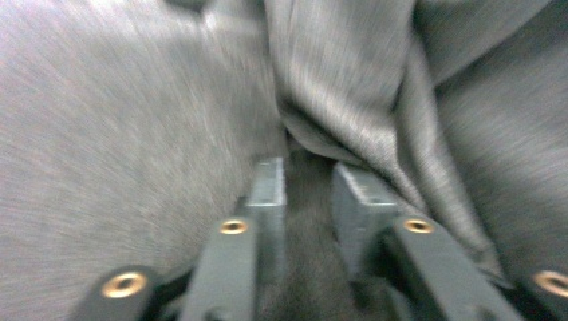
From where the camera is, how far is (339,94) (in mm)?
90

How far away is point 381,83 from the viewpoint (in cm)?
8.9

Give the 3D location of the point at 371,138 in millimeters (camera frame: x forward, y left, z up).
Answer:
(88, -27, 7)

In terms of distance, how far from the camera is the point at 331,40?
88mm

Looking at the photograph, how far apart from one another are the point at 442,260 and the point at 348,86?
0.06 m

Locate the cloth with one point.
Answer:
(134, 134)

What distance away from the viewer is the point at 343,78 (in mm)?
89

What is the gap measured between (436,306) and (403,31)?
7.3 centimetres

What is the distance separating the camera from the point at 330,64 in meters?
0.09

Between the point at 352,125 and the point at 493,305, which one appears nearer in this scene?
the point at 493,305

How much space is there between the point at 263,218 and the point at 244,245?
1.3 cm

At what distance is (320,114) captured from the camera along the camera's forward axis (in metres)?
0.09

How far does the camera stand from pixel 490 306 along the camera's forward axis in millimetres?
47

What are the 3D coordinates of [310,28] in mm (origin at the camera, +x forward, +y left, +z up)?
(90, -9, 41)

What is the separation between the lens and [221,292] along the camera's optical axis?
0.168 feet

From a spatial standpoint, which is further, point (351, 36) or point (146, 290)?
point (351, 36)
